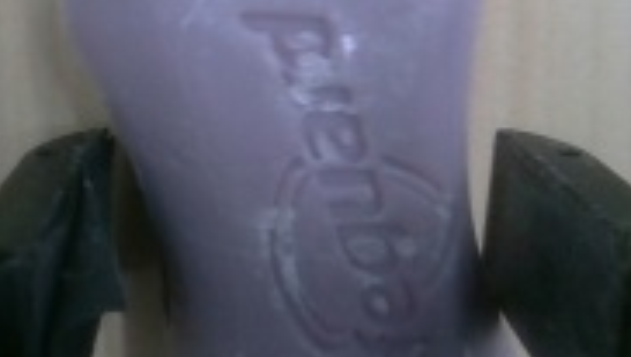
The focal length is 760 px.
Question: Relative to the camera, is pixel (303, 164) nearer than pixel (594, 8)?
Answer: Yes

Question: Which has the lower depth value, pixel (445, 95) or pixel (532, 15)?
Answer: Pixel (445, 95)

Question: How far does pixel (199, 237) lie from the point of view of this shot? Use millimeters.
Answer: ~80 mm

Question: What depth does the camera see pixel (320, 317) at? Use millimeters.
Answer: ~81 mm

